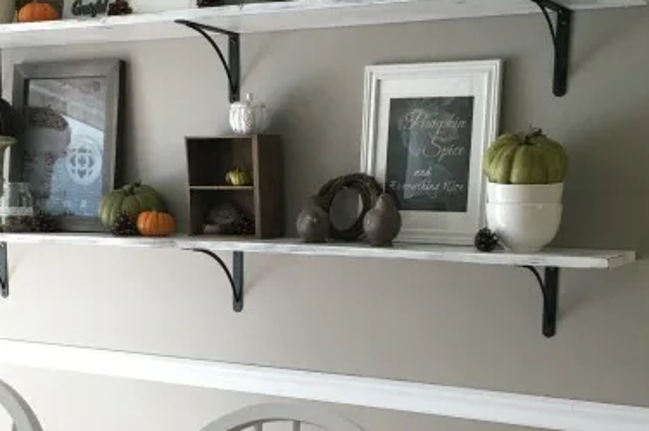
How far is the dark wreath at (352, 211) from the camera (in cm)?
215.8
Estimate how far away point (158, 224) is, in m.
2.30
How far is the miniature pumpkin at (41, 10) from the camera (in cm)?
239.8
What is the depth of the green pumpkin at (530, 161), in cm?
188.8
